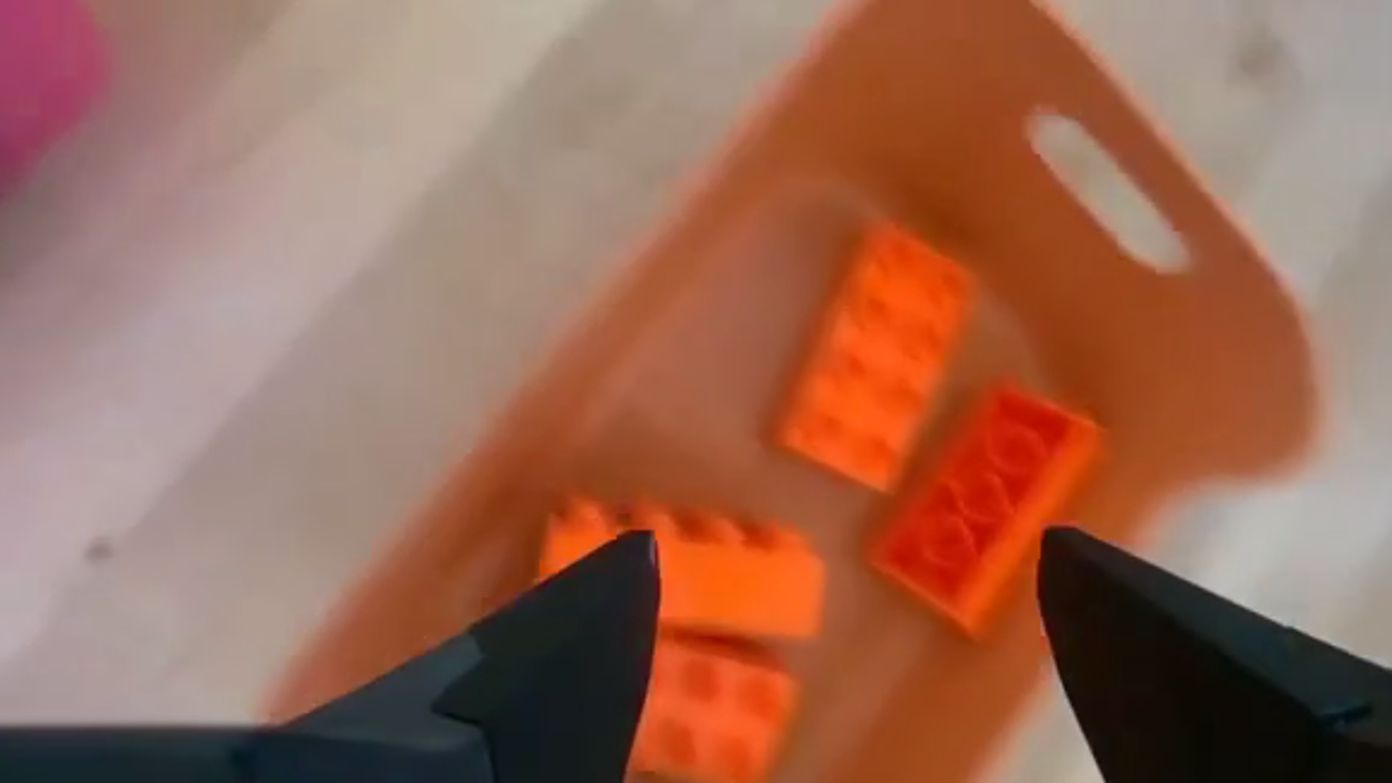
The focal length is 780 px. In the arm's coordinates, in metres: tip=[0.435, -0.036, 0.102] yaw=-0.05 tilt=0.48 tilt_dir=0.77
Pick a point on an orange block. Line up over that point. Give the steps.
Orange block: pixel (870, 381)
Going straight down, the gripper lands at: (708, 521)
Gap right in the picture ≈ 0.038 m
Gap up in the picture ≈ 0.034 m
Picture right, in the arm's axes = (cos(yaw), sin(yaw)) = (cos(-0.05), sin(-0.05)) = (0.999, -0.050)
Picture up, in the arm's axes = (-sin(yaw), cos(yaw)) = (0.050, 0.999)
Move = gap right · picture right + gap up · picture up = 0.038 · (0.999, -0.050) + 0.034 · (0.050, 0.999) = (0.040, 0.032) m
Goal = tip + move = (0.435, -0.036) + (0.040, 0.032) = (0.475, -0.004) m
Distance to move = √(0.040² + 0.032²) = 0.051 m
Already lined up (within 0.02 m)? 0.051 ≥ 0.02, so no
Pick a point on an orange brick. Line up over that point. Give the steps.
Orange brick: pixel (718, 695)
Going straight down, the gripper lands at: (708, 521)
Gap right in the picture ≈ 0.002 m
Gap up in the picture ≈ -0.041 m
Picture right, in the arm's axes = (cos(yaw), sin(yaw)) = (cos(-0.05), sin(-0.05)) = (0.999, -0.050)
Picture up, in the arm's axes = (-sin(yaw), cos(yaw)) = (0.050, 0.999)
Move = gap right · picture right + gap up · picture up = 0.002 · (0.999, -0.050) + (-0.041) · (0.050, 0.999) = (0.000, -0.041) m
Goal = tip + move = (0.435, -0.036) + (0.000, -0.041) = (0.435, -0.077) m
Distance to move = √(0.000² + (-0.041)²) = 0.041 m
Already lined up (within 0.02 m)? 0.041 ≥ 0.02, so no
